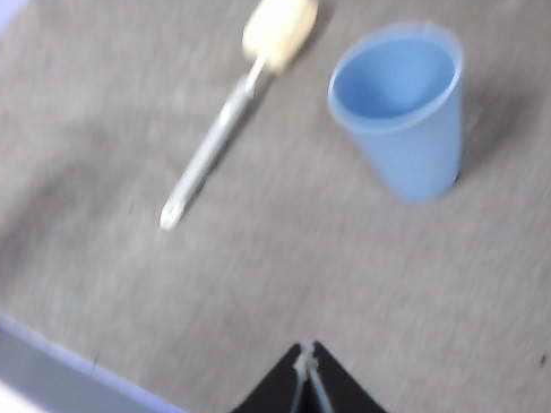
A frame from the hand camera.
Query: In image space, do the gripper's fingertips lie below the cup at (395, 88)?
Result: yes
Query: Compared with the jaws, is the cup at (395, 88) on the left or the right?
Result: right
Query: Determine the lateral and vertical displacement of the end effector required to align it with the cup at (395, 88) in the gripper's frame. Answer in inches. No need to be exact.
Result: 2 inches right, then 2 inches up
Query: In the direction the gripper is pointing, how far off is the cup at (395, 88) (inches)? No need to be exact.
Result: 11 inches
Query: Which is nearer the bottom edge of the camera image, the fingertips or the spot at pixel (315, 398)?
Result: the spot at pixel (315, 398)
